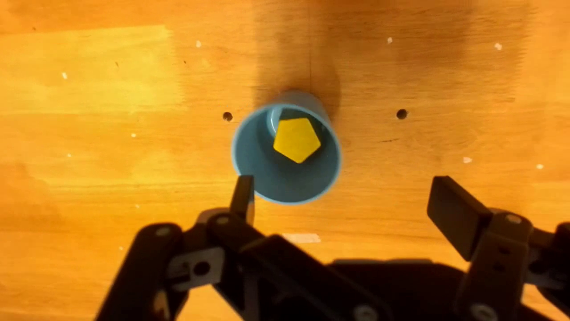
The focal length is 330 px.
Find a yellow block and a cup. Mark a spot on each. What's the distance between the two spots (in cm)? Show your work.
Yellow block: at (297, 143), depth ≈ 26.6 cm
Cup: at (291, 183), depth ≈ 27.1 cm
Offset across the image ≈ 3.3 cm
Depth offset = 27.1 - 26.6 = 0.5 cm
Straight-line distance = sqrt(offset across the image^2 + depth offset^2) = sqrt(3.3^2 + 0.5^2) = 3.3 cm
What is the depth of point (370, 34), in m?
0.27
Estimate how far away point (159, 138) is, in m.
0.35
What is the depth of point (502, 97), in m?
0.28
